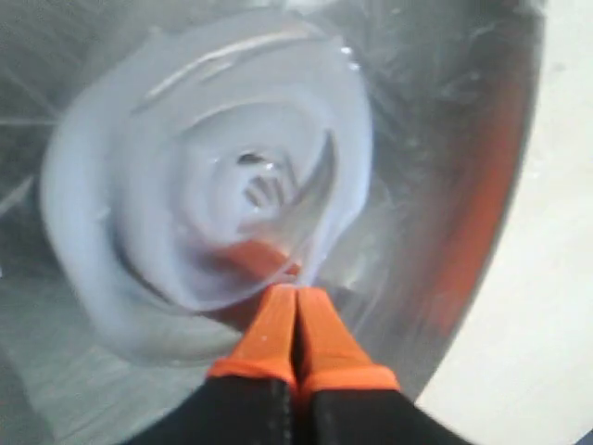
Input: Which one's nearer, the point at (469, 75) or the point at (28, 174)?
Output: point at (28, 174)
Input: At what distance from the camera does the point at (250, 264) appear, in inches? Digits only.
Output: 4.1
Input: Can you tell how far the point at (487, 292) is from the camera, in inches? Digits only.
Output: 6.0
